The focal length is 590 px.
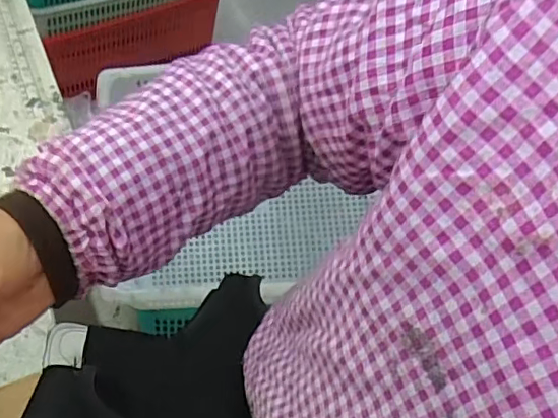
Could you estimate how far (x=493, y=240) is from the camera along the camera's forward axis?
22.1cm

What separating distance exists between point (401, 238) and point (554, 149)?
0.066 meters

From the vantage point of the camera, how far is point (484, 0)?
10.14 inches

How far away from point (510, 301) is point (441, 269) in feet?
0.101

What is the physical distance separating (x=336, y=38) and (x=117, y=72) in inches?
28.67

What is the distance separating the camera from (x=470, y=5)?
262 millimetres

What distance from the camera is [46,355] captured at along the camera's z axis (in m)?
0.456

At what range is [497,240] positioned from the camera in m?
0.220

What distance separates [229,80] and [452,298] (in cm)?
19.9

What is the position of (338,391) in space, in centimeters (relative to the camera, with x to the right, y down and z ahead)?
(2.8, 9.1, 29.1)

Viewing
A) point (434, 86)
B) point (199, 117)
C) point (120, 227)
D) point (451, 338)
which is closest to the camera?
point (451, 338)

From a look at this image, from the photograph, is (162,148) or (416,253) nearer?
(416,253)

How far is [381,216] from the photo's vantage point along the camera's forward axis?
263mm

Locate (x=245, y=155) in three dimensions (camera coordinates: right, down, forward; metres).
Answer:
(-0.023, -0.031, 0.365)

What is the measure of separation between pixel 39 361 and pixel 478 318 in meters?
0.372

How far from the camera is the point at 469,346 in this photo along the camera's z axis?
0.226 metres

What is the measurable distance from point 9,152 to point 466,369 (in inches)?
17.41

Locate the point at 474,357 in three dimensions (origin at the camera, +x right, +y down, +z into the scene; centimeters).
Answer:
(6.9, 5.5, 22.4)

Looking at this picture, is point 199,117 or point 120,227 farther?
point 199,117

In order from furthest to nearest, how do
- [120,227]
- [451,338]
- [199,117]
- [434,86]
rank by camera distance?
[199,117] > [120,227] > [434,86] > [451,338]

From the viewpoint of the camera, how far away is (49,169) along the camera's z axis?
29.6cm

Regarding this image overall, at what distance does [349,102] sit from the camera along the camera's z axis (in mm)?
327

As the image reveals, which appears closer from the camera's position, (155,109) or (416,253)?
(416,253)
